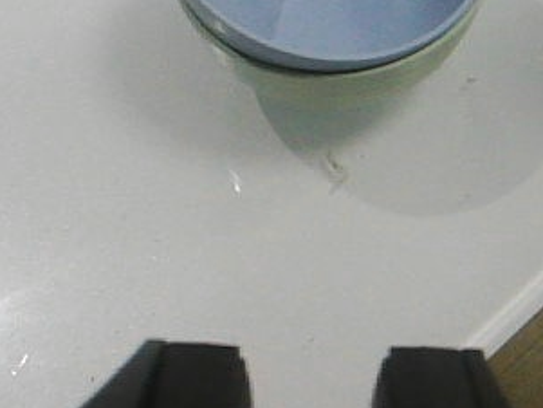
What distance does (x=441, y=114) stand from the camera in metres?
0.39

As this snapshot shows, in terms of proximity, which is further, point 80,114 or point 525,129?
point 80,114

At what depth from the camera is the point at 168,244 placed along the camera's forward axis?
37.5 cm

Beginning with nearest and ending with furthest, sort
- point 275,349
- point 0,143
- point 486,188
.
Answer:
point 275,349, point 486,188, point 0,143

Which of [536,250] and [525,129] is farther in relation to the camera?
[525,129]

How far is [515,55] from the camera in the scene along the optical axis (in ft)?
1.32

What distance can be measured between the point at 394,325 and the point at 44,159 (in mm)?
173

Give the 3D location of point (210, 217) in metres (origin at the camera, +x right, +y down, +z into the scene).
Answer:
(-0.026, 0.006, 0.379)

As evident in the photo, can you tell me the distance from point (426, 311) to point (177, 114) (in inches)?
5.71

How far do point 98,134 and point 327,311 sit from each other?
0.443 ft

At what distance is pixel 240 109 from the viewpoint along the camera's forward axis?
404 mm

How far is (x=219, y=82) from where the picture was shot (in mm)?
412

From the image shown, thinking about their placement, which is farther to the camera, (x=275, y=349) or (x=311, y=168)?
(x=311, y=168)

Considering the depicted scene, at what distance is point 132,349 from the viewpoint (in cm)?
35.4

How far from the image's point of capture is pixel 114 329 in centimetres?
35.9

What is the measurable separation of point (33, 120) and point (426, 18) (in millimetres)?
184

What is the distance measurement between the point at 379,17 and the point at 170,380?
0.32m

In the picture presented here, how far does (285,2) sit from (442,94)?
3.24 inches

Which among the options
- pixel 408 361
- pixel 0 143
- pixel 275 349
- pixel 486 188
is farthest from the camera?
pixel 0 143

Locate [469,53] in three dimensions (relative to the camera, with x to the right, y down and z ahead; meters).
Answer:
(0.092, -0.070, 0.406)

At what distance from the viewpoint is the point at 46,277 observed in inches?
14.70

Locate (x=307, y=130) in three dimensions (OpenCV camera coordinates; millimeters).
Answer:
(16, -33, 394)

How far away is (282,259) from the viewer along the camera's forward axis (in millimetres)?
366
